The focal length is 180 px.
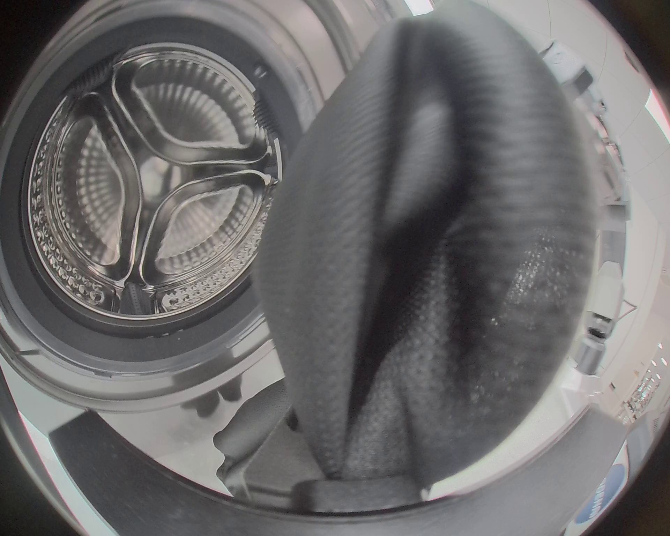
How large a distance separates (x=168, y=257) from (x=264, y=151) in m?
0.343

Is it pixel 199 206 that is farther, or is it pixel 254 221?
pixel 254 221

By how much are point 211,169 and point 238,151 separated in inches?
3.02

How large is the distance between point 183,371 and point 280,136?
28.6cm

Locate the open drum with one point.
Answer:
(154,189)

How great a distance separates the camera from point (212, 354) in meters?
0.179

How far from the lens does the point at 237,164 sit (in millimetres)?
345

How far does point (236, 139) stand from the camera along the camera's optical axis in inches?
12.53

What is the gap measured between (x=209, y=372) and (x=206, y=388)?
3.6cm

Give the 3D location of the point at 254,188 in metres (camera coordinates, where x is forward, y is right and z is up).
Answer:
(0.417, -0.204, 0.202)

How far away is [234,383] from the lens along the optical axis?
0.230 meters

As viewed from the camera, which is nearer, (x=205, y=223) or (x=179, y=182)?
(x=179, y=182)

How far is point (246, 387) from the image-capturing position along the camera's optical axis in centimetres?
25.6

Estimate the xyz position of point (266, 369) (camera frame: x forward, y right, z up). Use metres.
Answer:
(0.276, -0.118, -0.174)

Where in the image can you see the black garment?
(419, 245)

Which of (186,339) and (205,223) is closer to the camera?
(186,339)

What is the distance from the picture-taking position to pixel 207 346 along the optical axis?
0.574 ft

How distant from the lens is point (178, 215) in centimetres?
30.1

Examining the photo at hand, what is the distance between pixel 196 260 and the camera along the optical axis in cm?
39.5
